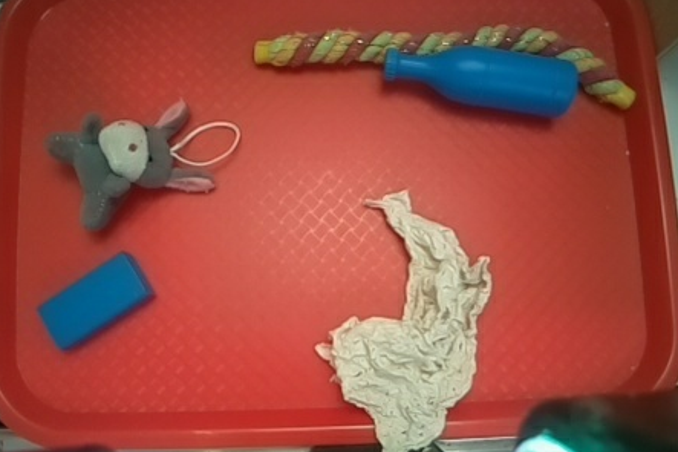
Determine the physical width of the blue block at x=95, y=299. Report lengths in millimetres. 31 millimetres
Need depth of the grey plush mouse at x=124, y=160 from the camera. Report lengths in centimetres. 26.6 centimetres
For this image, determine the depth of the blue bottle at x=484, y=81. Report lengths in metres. 0.277 metres
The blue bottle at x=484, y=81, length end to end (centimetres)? 11.1 centimetres
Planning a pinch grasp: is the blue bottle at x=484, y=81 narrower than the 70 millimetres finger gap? Yes
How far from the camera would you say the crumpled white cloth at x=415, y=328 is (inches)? 11.0 inches
